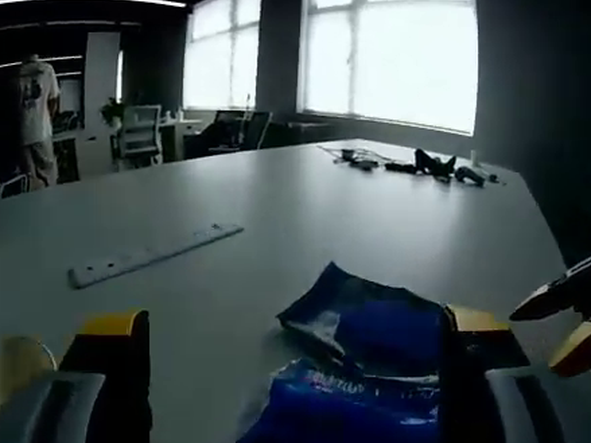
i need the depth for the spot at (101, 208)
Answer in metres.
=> Approximately 0.518m
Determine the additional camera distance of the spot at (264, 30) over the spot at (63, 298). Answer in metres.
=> Approximately 2.486m
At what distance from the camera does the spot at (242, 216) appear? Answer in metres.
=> Approximately 0.539m
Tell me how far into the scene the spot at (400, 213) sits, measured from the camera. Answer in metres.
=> Approximately 0.595m
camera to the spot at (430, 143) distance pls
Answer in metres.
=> Approximately 2.020m
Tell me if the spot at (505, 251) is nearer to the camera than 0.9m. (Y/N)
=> Y
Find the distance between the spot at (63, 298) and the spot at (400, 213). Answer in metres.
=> Approximately 0.624m
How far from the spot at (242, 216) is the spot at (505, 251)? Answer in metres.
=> Approximately 0.515m
